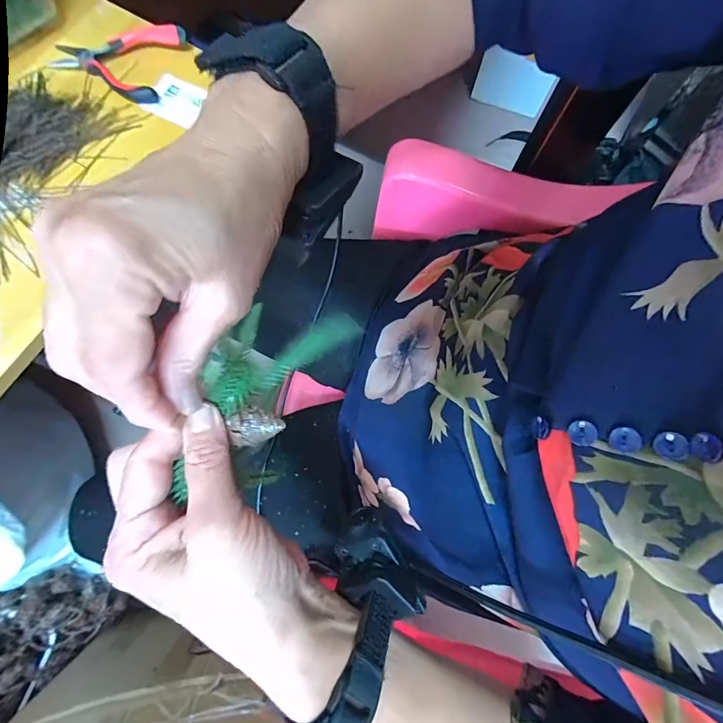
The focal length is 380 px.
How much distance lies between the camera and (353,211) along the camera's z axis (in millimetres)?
917

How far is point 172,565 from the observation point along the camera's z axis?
158 mm

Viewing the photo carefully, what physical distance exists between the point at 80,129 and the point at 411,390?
1.352 ft

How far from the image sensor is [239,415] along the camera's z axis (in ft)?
0.64

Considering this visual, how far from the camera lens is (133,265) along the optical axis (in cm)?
11.8

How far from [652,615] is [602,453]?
6.4cm

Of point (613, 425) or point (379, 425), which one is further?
point (379, 425)

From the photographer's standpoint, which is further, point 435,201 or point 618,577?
point 435,201

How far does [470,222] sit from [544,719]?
408 mm

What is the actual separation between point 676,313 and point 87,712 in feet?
2.23

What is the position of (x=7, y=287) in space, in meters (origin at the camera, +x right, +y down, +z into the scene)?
(-0.313, -0.066, 0.333)

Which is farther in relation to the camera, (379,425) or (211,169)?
(379,425)

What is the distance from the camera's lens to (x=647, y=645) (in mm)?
150

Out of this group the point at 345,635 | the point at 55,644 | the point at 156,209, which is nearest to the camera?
the point at 156,209

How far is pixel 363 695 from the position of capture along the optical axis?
6.92 inches

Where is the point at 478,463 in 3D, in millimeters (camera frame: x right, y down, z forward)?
(73, 63, 233)

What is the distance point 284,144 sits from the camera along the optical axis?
15.2 centimetres

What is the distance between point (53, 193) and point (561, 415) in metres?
0.47

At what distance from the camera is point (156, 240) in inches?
4.84

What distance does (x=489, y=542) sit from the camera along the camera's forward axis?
23.8cm

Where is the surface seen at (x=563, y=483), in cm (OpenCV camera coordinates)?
(9.6, 5.8, 17.9)

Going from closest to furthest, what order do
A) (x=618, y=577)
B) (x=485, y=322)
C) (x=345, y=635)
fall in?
(x=618, y=577) < (x=345, y=635) < (x=485, y=322)

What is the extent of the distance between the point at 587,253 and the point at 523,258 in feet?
0.18
